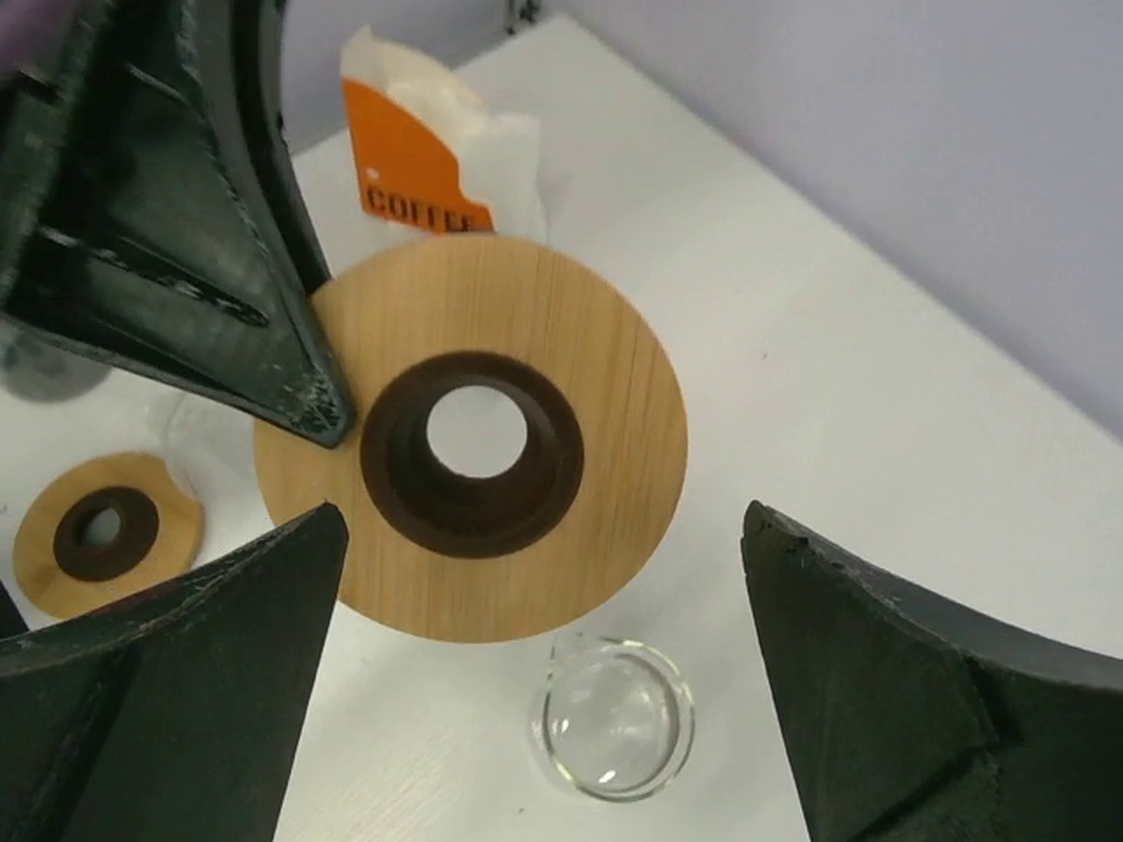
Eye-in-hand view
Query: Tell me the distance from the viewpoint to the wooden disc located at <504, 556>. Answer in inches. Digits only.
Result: 7.7
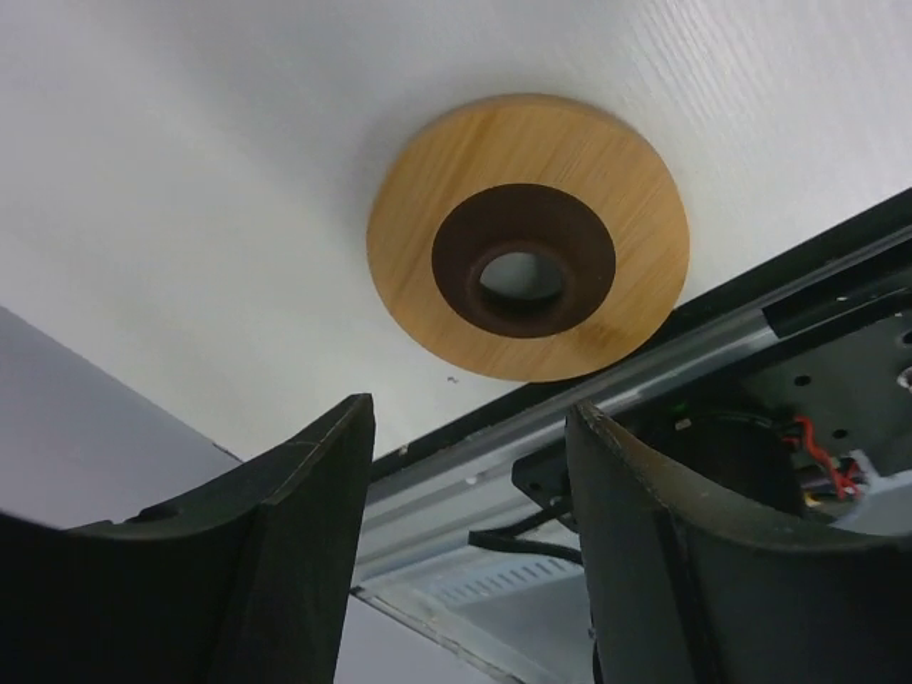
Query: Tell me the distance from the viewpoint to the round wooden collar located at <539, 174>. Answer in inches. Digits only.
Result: 7.3
